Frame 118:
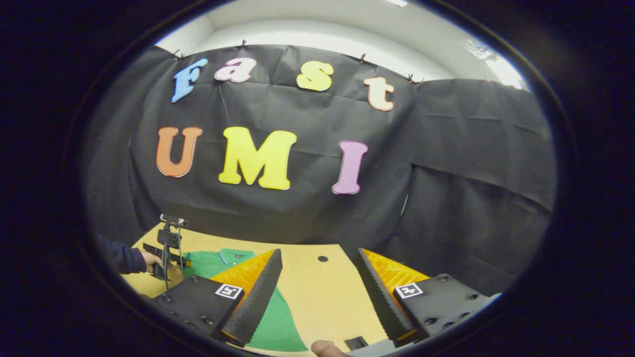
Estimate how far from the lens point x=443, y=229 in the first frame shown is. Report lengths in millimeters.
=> 627 mm
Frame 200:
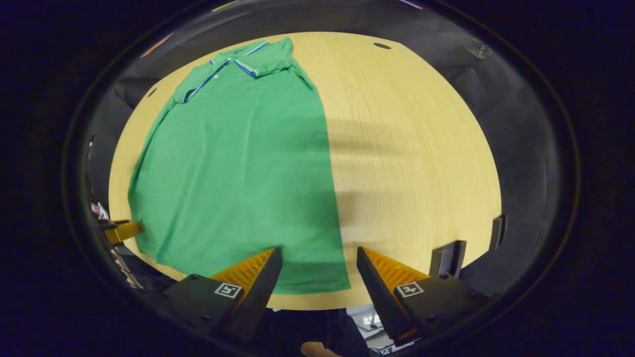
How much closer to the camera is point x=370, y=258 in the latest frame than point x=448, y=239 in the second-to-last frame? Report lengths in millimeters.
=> 466 mm
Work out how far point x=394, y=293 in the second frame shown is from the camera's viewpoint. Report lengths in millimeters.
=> 63 mm
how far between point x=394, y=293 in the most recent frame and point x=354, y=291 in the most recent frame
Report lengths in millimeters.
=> 91 mm
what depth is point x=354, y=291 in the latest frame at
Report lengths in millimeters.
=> 132 mm
